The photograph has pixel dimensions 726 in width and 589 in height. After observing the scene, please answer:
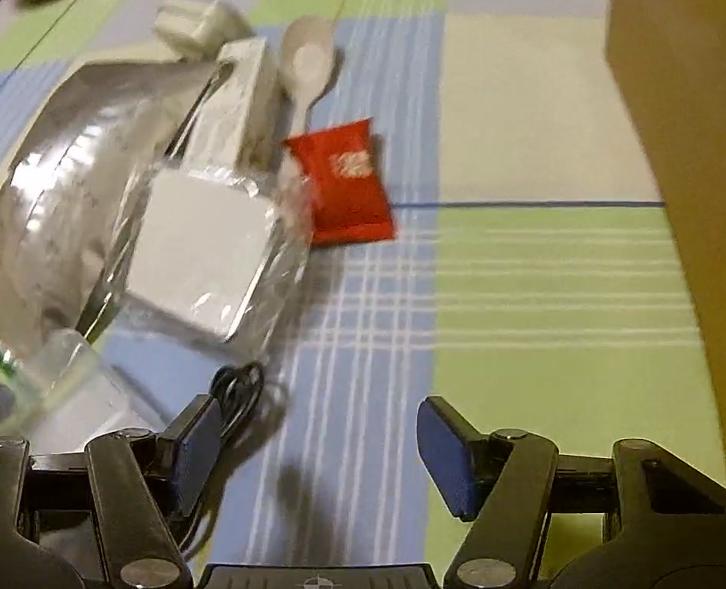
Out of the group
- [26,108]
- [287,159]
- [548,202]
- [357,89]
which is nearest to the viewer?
[548,202]

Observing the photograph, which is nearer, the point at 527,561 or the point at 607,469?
the point at 527,561

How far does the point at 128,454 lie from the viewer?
87mm

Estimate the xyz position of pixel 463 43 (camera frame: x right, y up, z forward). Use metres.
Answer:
(0.066, 0.158, 0.336)

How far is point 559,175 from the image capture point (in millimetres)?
266

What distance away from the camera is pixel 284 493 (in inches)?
7.74

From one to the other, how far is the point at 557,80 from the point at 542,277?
0.14m

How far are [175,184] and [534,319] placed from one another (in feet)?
0.51

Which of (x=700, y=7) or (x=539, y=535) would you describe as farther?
(x=700, y=7)

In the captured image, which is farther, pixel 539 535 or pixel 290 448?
pixel 290 448

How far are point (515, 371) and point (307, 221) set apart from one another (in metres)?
0.10

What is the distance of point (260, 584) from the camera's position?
5.6 cm

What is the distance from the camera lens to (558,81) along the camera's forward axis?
306 mm

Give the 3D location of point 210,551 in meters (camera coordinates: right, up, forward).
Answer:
(-0.052, -0.092, 0.184)

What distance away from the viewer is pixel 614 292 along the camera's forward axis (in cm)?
22.7

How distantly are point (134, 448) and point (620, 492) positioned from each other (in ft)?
0.27

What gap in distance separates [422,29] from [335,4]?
0.08 meters

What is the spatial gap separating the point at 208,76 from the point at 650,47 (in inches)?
8.61

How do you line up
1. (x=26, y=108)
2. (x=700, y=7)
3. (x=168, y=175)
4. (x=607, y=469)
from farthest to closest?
(x=26, y=108), (x=168, y=175), (x=700, y=7), (x=607, y=469)

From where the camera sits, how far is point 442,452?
0.384 ft

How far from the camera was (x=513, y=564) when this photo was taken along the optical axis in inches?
2.42

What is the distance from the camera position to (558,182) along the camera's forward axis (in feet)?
0.86

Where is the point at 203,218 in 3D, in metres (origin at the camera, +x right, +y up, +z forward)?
(-0.062, 0.030, 0.217)
